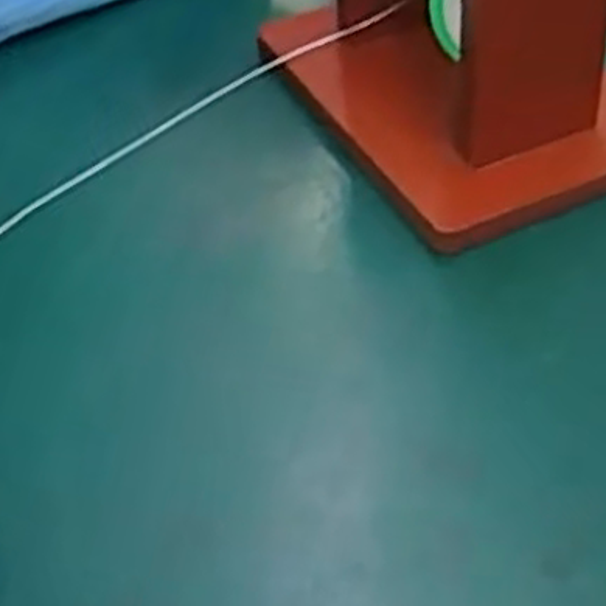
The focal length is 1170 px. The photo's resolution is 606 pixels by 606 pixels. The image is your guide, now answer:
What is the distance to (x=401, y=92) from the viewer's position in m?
0.40

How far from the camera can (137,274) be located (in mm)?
368

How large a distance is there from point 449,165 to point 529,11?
2.26 inches

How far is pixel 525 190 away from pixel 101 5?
0.664 feet

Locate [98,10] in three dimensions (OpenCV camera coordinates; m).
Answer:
(-0.083, -0.119, 0.472)

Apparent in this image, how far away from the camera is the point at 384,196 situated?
14.96 inches

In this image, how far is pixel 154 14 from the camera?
495mm

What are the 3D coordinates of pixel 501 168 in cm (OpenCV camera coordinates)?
(6.4, -4.3, 37.4)

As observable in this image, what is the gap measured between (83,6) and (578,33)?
0.687ft

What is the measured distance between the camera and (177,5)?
50.1 cm

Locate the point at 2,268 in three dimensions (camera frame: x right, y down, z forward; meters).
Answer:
(-0.092, -0.011, 0.368)

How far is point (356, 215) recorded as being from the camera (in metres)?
0.38

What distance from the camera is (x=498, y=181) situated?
0.37m

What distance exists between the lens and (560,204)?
0.37 m

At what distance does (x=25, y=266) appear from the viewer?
1.214ft

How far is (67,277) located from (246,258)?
55 millimetres
